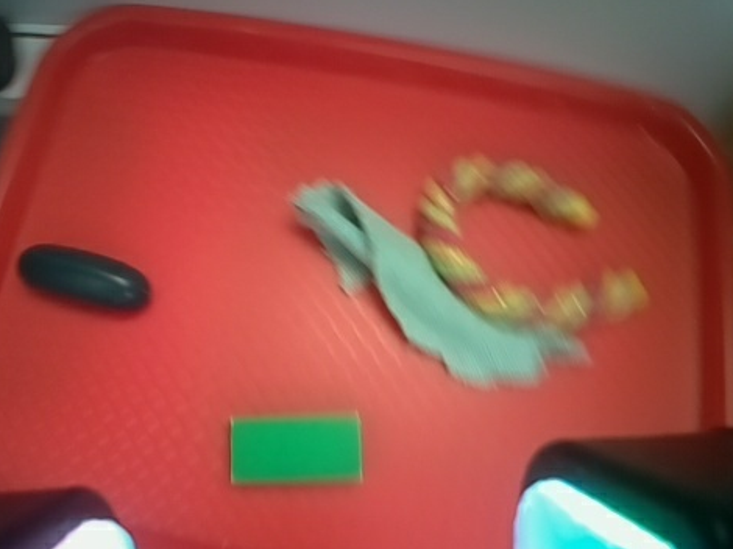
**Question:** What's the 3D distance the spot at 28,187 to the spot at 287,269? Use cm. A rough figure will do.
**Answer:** I get 15 cm.

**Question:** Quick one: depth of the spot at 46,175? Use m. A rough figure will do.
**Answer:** Close to 0.27 m.

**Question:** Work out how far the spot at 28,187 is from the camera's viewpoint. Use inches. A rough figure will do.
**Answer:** It's about 11 in away.

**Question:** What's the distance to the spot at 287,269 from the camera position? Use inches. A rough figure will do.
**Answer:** I'd say 11 in.

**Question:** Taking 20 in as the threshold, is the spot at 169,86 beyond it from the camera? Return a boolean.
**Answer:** False

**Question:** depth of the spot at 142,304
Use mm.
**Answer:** The depth is 250 mm.

